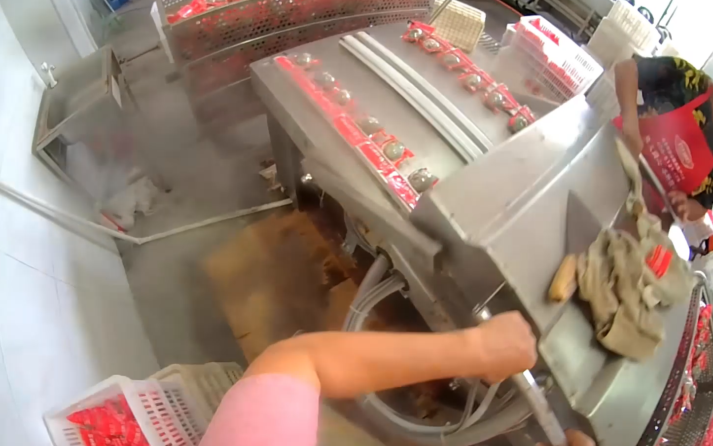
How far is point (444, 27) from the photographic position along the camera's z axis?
7.192ft

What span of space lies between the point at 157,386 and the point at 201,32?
3.202 feet

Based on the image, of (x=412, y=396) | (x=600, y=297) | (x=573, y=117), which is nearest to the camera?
(x=600, y=297)

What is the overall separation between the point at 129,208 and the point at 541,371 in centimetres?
169.9

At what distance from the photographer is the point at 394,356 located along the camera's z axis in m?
0.27

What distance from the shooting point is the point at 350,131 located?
0.65 meters

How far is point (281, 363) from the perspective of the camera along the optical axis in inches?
10.07

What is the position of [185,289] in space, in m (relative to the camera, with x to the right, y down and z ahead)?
(-0.671, 0.260, 1.037)

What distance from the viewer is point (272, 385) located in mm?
208

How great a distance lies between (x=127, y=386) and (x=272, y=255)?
91.4 centimetres

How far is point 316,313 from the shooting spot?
50.51 inches

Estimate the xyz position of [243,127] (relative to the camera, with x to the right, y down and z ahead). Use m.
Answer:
(-0.556, -0.476, 1.382)

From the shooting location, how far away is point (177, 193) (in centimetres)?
136.2

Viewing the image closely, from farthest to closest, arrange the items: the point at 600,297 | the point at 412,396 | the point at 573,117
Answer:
the point at 412,396, the point at 573,117, the point at 600,297

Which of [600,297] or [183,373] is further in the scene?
[183,373]

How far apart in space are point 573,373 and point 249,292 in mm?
1169

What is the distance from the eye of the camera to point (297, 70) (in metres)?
0.73

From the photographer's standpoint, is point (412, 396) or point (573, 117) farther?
point (412, 396)

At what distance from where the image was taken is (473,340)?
29.0cm

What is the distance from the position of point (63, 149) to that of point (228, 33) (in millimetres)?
913

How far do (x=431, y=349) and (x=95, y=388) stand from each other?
662 mm

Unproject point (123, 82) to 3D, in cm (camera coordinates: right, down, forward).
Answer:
(-119.3, -75.0, 110.8)

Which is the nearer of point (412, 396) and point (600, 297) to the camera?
point (600, 297)
